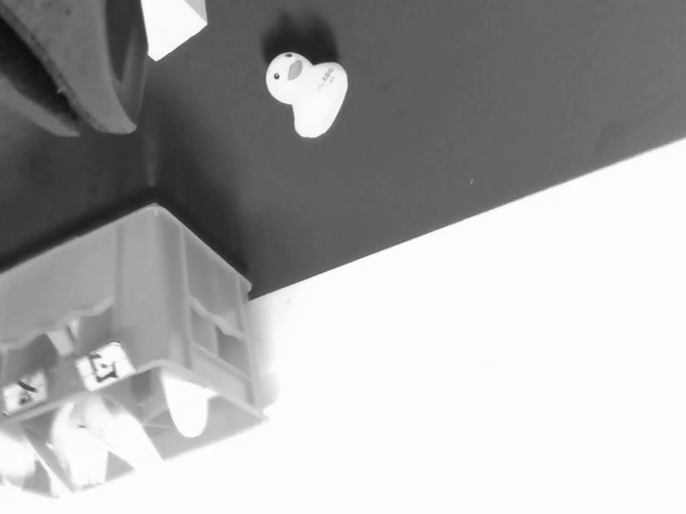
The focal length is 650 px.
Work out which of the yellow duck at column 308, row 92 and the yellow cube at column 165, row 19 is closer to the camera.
The yellow cube
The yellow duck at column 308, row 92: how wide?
4.6 cm
